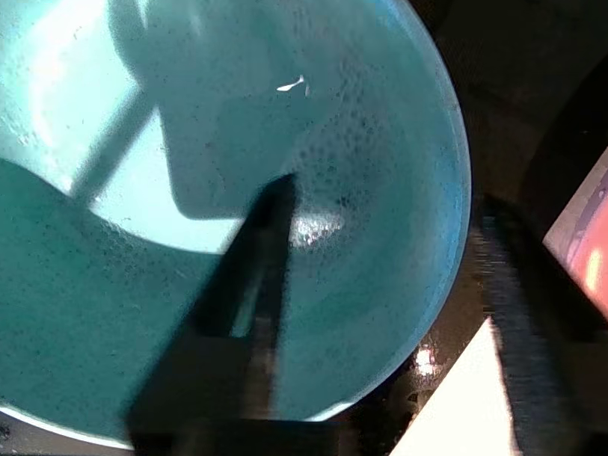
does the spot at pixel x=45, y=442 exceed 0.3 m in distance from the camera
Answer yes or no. No.
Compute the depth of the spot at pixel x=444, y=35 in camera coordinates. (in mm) Depth: 122 mm.
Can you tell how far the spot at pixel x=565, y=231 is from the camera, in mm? Somewhere near 142 mm.
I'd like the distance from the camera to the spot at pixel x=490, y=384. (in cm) 17.5 cm or so.
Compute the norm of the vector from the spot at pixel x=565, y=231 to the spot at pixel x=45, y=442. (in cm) That's roughly 18.7 cm.
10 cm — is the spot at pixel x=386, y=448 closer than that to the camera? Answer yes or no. No.
